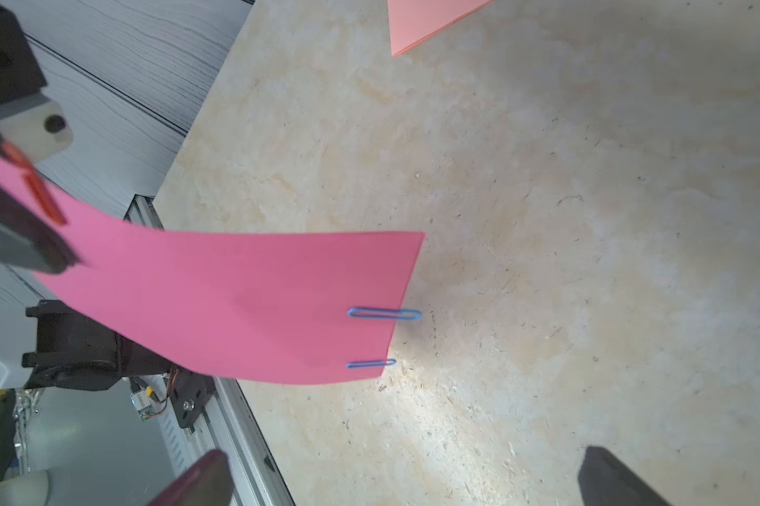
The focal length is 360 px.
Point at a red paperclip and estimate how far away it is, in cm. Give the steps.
Location: (33, 181)
Edge pixels: (7, 141), (62, 225)
Apparent size = sqrt((62 - 7)**2 + (225 - 141)**2) = 100 px
Actual size ~ 2.2 cm
Distance from the camera = focal length * actual size / apparent size = 360 * 2.2 / 100 = 7.9 cm
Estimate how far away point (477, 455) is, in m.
0.257
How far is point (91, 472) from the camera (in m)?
0.548
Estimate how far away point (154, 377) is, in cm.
47.1
